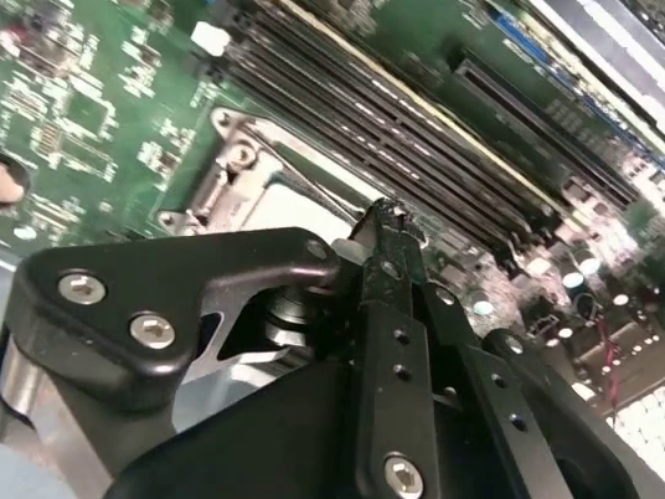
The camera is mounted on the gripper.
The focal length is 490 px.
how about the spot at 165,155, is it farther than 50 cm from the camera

nope

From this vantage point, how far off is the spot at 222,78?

17.0 cm

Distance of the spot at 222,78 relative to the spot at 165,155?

4.9 cm

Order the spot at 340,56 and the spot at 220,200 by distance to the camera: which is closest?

the spot at 340,56

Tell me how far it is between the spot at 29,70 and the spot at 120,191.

5.4 cm

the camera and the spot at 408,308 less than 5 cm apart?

nope

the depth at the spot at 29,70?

18.7 cm

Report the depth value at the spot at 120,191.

21.4 cm

